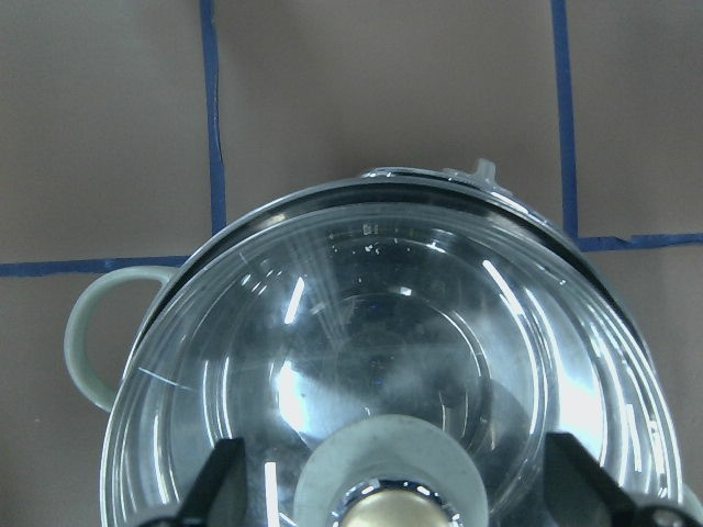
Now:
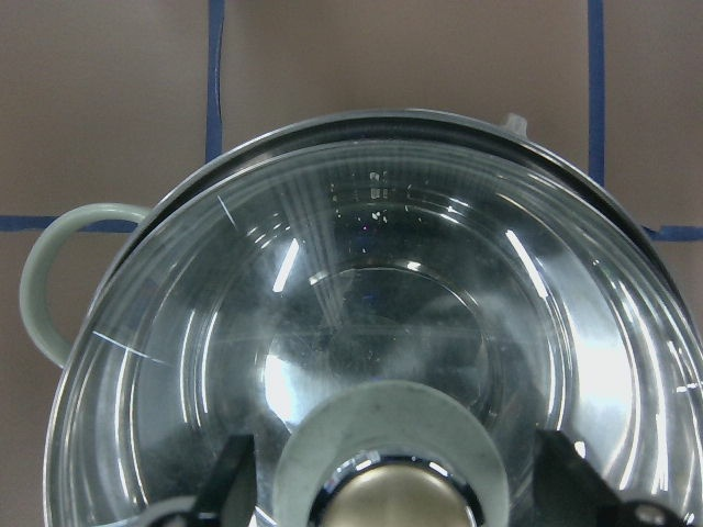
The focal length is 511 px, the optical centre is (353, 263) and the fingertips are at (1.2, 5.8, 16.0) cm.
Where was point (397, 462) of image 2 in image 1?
[392, 488]
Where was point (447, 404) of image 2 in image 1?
[433, 432]
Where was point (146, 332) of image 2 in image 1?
[178, 365]
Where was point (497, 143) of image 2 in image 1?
[466, 200]
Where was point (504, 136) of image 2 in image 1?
[471, 194]
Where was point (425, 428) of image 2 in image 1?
[415, 452]
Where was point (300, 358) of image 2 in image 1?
[309, 377]
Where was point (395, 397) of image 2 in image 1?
[390, 429]
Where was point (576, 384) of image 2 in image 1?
[556, 388]
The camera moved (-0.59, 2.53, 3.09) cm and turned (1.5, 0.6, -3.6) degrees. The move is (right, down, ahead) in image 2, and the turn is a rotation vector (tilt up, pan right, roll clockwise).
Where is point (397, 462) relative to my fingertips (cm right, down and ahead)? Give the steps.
Same point in image 1: (392, 488)
Lens distortion: small
Without the rotation = (392, 488) rotated by (-1.5, -0.6, 3.6) degrees = (372, 506)
Disparity in y = 506 - 462 = 44 px
Pixels from centre = 506 - 263 = 243 px
Depth = (focal length * move down - pixels from centre * move ahead) / disparity = (511 * 2.53 - 243 * 3.09) / 44 = (1292.83 - 750.87) / 44 = 541.96 / 44 = 12.3 cm
Right of the camera = (x - centre x) * depth / focal length = (397 - 353) * 12.3 / 511 = 1.1 cm
Down from the camera = (y - centre y) * depth / focal length = (462 - 263) * 12.3 / 511 = 4.8 cm
Offset = (right, down, depth) - fingertips = (1.1, 4.8, 12.3) - (1.2, 5.8, 16.0) = (-0.1, -1.0, -3.7) cm
If I closed now, would that point be between the fingertips? maybe
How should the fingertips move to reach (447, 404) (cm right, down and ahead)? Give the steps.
Same point in image 1: (433, 432)
Lens distortion: small
Without the rotation = (433, 432) rotated by (-1.5, -0.6, 3.6) degrees = (417, 451)
Disparity in y = 451 - 404 = 47 px
Pixels from centre = 451 - 263 = 188 px
Depth = (focal length * move down - pixels from centre * move ahead) / disparity = (511 * 2.53 - 188 * 3.09) / 47 = (1292.83 - 580.92) / 47 = 711.91 / 47 = 15.1 cm
Right of the camera = (x - centre x) * depth / focal length = (447 - 353) * 15.1 / 511 = 2.8 cm
Down from the camera = (y - centre y) * depth / focal length = (404 - 263) * 15.1 / 511 = 4.2 cm
Offset = (right, down, depth) - fingertips = (2.8, 4.2, 15.1) - (1.2, 5.8, 16.0) = (1.6, -1.6, -0.9) cm
If I closed now, would that point be between the fingertips? maybe
